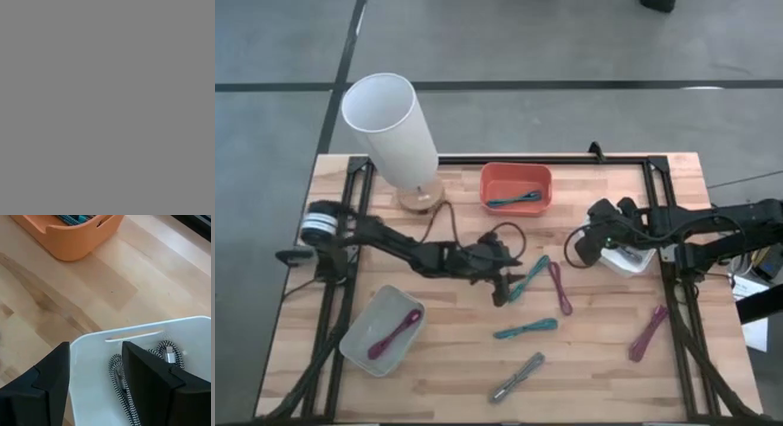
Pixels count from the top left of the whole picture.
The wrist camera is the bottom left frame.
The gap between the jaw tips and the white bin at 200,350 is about 0.127 meters.
